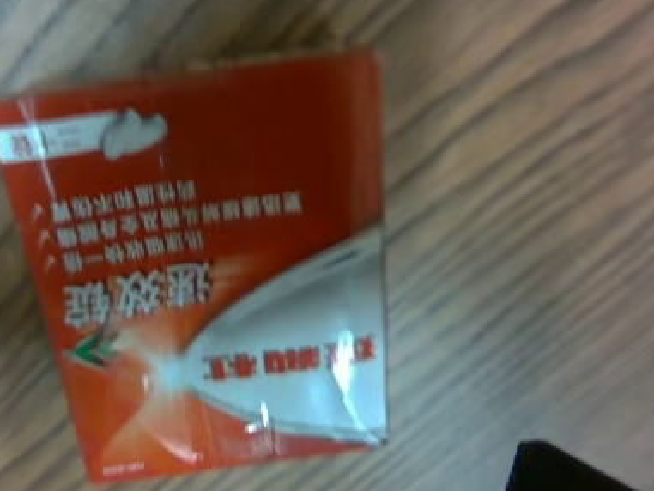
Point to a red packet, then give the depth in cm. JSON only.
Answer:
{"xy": [198, 270], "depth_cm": 10.8}

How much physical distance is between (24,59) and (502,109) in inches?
4.39

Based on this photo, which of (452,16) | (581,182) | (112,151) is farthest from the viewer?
(581,182)

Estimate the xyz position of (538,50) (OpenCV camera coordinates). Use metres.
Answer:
(0.049, -0.046, 0.142)

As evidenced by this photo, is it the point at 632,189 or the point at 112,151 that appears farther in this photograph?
the point at 632,189

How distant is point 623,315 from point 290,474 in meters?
0.108

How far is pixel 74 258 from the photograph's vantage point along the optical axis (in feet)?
0.331

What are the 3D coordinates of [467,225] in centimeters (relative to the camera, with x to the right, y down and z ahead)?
(3.6, -0.5, 15.3)

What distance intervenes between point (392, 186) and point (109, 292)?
7.4cm

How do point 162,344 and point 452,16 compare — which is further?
point 452,16

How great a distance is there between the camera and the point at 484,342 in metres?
0.167

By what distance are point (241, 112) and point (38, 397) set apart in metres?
0.098

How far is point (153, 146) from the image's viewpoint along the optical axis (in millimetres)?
99

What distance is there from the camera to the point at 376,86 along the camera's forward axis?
106mm

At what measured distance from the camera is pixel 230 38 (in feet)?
0.405

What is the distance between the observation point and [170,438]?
0.119 meters

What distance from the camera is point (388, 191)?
0.144 meters

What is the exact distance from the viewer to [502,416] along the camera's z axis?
6.99 inches
